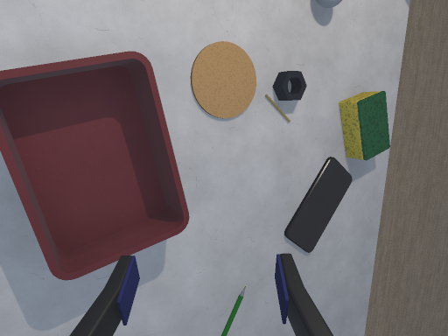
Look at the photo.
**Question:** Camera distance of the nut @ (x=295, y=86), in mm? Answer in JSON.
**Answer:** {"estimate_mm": 448}

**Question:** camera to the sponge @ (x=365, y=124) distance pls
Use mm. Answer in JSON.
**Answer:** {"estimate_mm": 486}

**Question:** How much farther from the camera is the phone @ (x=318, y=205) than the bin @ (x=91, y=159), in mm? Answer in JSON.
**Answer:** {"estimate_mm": 176}

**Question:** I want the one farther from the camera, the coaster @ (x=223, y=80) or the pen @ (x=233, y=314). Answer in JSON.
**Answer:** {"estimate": "pen"}

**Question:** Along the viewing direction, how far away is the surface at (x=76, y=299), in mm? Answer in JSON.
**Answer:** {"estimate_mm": 353}

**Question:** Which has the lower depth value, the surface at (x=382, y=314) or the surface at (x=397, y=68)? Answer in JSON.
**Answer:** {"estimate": "surface at (x=397, y=68)"}

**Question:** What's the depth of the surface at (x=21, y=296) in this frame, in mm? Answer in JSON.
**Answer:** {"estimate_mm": 325}

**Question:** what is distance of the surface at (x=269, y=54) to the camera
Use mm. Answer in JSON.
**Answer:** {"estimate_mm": 427}

